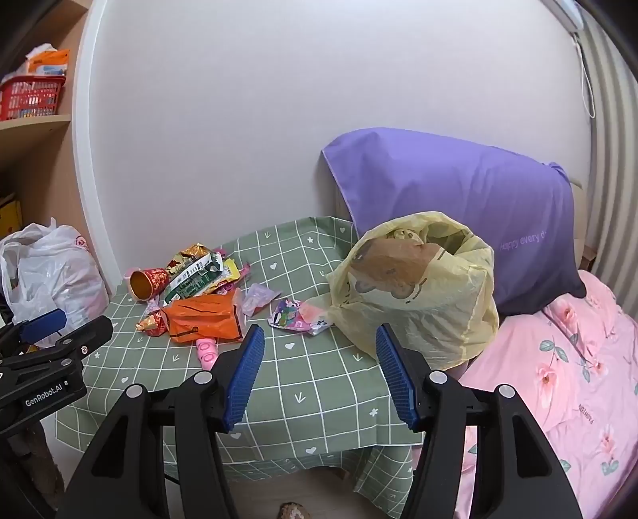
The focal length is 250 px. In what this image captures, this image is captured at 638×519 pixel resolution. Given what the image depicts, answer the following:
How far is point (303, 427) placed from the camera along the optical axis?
0.892 feet

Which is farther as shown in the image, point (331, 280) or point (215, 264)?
point (215, 264)

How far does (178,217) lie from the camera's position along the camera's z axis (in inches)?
20.17

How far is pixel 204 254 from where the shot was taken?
544 mm

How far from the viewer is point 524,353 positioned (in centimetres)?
44.7

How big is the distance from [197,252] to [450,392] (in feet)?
1.904

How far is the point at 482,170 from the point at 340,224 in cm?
39.5

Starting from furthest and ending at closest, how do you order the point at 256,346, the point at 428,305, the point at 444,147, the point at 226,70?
the point at 444,147, the point at 226,70, the point at 428,305, the point at 256,346

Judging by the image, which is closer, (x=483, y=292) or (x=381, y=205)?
(x=483, y=292)

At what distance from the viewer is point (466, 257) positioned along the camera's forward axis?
0.279m

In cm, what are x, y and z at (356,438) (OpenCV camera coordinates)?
(5.2, 23.9, 28.5)

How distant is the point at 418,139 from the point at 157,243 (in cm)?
68.5

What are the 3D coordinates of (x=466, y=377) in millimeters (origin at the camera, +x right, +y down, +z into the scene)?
(311, 229, 418)

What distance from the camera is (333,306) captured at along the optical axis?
1.200 ft

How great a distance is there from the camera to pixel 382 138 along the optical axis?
47.7 centimetres

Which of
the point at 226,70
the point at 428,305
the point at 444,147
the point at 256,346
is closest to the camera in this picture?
the point at 256,346

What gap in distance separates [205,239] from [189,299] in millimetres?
194

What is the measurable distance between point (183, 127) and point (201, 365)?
1.584 feet

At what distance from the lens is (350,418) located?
0.916 feet

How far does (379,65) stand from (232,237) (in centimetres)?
56.3

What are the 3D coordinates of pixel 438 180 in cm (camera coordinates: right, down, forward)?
(25.4, -18.9, 46.4)

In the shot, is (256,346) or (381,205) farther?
(381,205)

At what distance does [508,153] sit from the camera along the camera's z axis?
0.572 meters
